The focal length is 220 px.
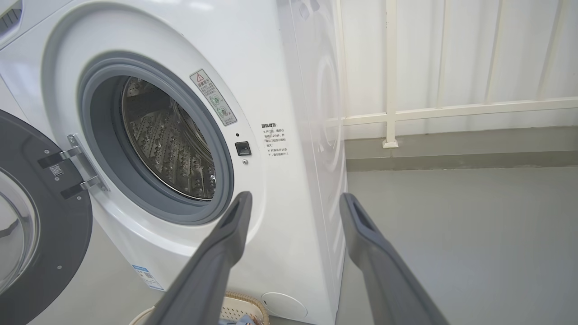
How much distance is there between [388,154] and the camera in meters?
1.005

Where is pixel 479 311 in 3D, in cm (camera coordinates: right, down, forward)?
(41.2, 31.8, 45.3)

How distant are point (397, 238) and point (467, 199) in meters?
0.323

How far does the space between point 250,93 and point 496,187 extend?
3.186ft

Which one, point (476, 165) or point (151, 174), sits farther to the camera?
point (476, 165)

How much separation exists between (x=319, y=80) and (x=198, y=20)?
0.657 feet

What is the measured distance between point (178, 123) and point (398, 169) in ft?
2.963

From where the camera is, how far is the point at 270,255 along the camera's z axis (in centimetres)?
40.0

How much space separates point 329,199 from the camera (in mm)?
439

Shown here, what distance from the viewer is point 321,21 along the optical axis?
38.3cm

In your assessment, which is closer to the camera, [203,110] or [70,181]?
[203,110]

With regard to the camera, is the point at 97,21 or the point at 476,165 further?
the point at 476,165

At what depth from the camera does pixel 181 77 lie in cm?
29.8

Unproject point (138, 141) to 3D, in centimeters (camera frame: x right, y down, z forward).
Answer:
(-34.7, -5.0, 51.6)

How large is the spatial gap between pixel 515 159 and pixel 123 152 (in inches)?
50.82

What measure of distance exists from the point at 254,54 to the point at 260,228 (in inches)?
10.40

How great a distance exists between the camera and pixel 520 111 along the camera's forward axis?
910 mm

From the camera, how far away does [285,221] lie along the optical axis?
348 millimetres

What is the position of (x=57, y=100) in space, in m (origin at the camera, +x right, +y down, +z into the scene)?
(-0.425, -0.116, 0.393)

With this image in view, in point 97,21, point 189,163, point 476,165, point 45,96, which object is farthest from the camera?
point 476,165

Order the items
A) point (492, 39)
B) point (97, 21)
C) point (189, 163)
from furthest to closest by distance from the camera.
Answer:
point (492, 39), point (189, 163), point (97, 21)

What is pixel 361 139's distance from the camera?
1136 mm

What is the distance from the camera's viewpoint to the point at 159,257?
534mm
